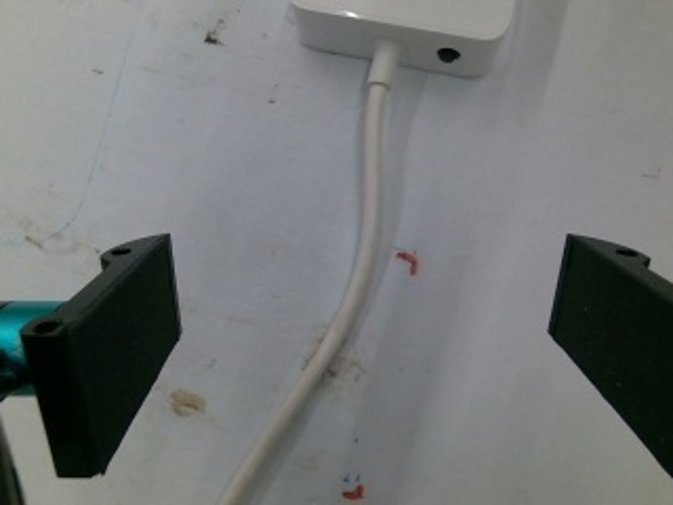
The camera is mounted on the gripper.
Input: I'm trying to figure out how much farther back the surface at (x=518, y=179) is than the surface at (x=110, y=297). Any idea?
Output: Close to 111 millimeters.
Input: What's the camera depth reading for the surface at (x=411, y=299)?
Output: 188 millimeters or so.
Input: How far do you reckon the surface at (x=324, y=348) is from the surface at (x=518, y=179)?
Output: My estimate is 104 millimeters.
